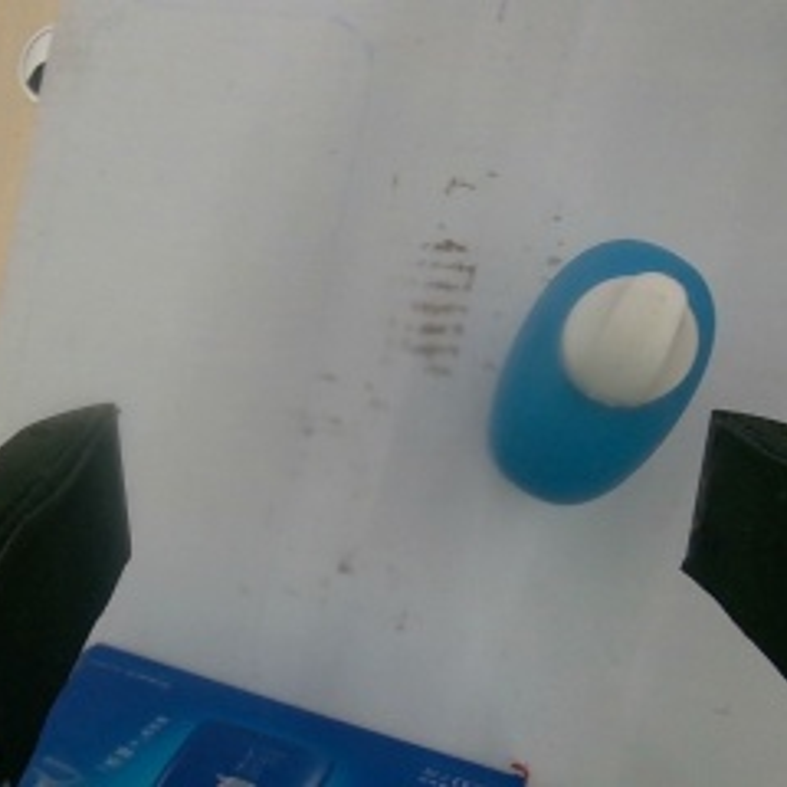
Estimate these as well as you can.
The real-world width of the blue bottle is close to 4.9 centimeters.
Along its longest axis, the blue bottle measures 8.0 centimeters.
